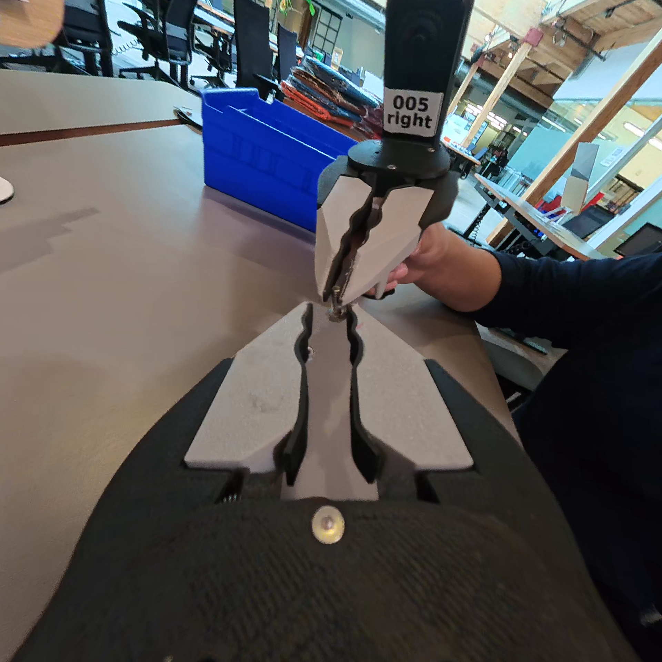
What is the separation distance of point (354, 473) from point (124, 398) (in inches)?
5.93

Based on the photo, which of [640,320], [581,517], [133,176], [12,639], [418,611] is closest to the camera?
[418,611]

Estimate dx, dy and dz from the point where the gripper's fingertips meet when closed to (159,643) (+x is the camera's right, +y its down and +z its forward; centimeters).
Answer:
(-2.3, 5.7, -11.5)

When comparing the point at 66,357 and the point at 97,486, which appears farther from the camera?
the point at 66,357

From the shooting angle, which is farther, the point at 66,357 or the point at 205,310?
the point at 205,310

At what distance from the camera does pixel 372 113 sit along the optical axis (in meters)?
1.576

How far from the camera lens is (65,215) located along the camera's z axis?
24.4 cm

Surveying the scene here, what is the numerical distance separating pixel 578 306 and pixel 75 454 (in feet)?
1.631

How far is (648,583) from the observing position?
218mm

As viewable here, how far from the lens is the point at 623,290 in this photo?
0.326 m

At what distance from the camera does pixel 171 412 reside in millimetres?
75

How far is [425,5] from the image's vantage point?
143 mm

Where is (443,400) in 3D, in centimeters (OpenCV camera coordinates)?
(3.2, 2.0, 8.0)

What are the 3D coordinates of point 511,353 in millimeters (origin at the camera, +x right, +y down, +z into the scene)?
(351, 45, 540)

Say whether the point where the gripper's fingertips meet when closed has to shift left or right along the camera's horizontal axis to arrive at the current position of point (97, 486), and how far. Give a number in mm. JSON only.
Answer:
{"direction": "left", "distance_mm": 111}

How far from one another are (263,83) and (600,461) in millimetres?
2376

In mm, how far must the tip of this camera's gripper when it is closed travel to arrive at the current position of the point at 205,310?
132

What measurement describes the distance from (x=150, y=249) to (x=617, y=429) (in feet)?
1.559

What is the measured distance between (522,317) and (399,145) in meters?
0.302

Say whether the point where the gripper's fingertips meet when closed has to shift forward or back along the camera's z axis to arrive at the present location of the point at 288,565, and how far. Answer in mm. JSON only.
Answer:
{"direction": "back", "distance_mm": 108}

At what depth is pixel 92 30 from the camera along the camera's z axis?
2059 mm

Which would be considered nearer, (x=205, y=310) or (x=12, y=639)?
(x=12, y=639)

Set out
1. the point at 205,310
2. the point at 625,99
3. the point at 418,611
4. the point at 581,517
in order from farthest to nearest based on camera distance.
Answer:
the point at 625,99 → the point at 581,517 → the point at 205,310 → the point at 418,611

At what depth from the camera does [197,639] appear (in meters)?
0.038

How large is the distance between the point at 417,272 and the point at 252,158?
251mm

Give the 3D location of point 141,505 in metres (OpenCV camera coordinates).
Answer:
(-0.038, 0.035, 0.056)

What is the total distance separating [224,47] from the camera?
3567mm
